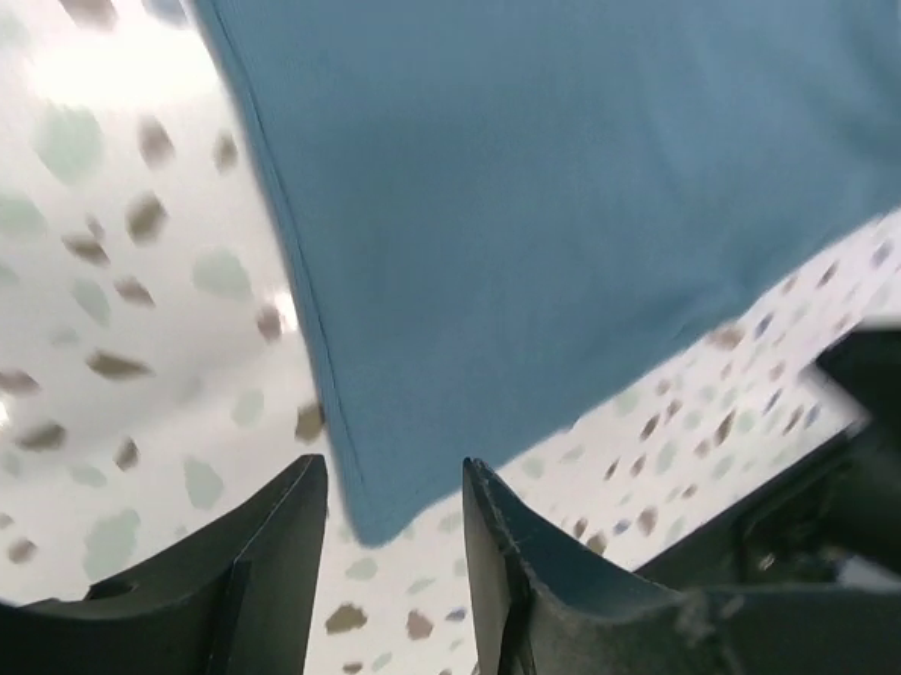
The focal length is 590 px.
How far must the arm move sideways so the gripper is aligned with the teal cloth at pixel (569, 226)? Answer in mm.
right 72 millimeters

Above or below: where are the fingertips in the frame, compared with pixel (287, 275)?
below

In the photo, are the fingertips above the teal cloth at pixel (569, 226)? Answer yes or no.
no

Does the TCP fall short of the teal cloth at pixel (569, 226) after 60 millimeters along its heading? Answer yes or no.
yes

